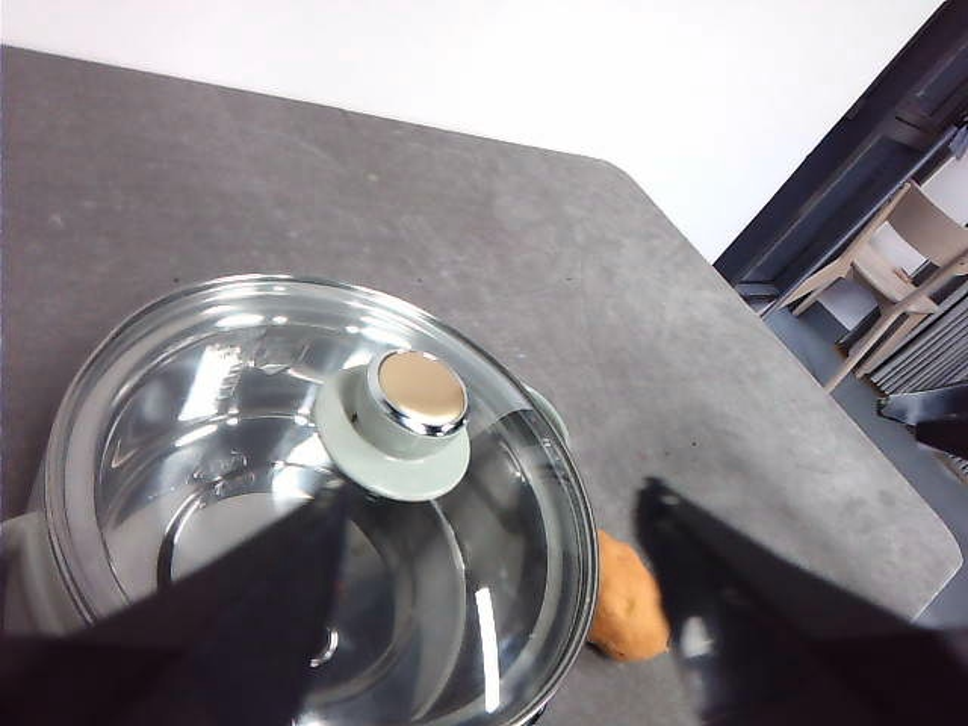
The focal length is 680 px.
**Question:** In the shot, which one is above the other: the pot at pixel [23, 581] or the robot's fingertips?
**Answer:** The robot's fingertips

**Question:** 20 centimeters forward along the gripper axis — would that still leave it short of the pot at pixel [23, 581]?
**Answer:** No

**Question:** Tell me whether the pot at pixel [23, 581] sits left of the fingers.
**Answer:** Yes

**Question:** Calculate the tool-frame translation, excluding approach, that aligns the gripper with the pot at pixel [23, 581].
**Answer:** 16.5 centimeters to the left / 8.4 centimeters down

